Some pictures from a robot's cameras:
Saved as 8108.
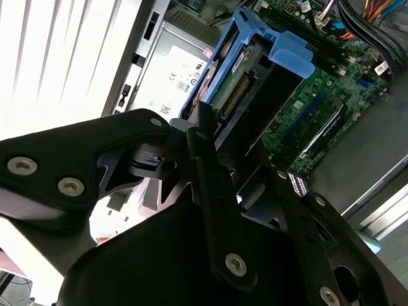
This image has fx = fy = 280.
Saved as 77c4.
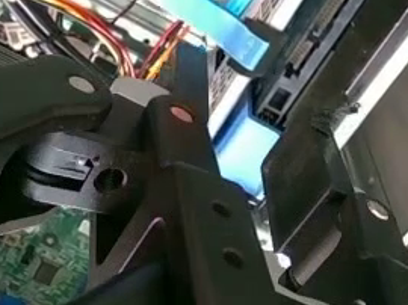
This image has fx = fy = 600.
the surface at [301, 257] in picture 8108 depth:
7.7 centimeters
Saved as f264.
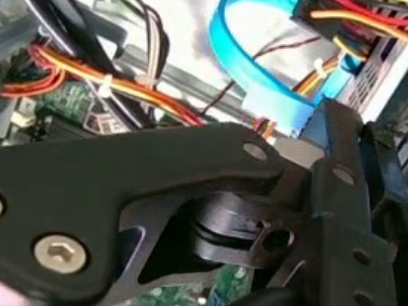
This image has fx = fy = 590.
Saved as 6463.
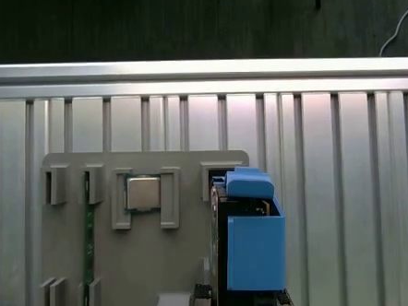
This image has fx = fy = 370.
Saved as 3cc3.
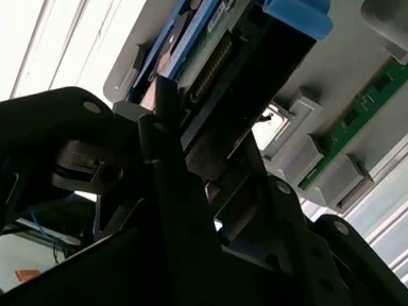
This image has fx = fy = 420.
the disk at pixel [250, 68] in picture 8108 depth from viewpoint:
12.2 centimeters
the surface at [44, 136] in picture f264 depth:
35.9 centimeters
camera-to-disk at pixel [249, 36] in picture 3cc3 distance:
12.3 centimeters
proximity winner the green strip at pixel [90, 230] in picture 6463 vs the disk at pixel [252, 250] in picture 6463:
the disk
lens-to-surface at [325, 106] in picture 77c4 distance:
20.1 centimeters
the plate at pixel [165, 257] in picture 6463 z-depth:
36.4 centimeters
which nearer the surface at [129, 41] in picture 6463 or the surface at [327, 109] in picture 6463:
the surface at [327, 109] in picture 6463
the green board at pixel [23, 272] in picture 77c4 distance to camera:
43.1 centimeters
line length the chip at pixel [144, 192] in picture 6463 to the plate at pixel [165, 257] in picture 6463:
6.8 centimeters
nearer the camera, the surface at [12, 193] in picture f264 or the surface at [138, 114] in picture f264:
the surface at [12, 193] in picture f264
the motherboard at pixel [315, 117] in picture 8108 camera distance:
41.7 centimeters
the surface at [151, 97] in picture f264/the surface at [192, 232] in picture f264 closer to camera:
the surface at [192, 232] in picture f264
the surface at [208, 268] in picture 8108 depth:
6.3 centimeters
